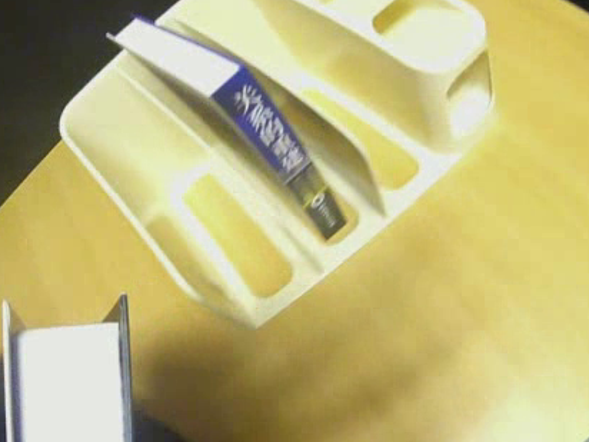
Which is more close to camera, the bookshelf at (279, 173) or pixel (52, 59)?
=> bookshelf at (279, 173)
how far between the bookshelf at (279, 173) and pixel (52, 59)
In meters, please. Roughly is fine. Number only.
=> 0.44
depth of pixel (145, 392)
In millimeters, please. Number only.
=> 457
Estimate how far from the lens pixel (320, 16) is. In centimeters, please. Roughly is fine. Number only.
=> 38
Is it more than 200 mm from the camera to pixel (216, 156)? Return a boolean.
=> True
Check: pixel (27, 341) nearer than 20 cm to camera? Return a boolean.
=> True
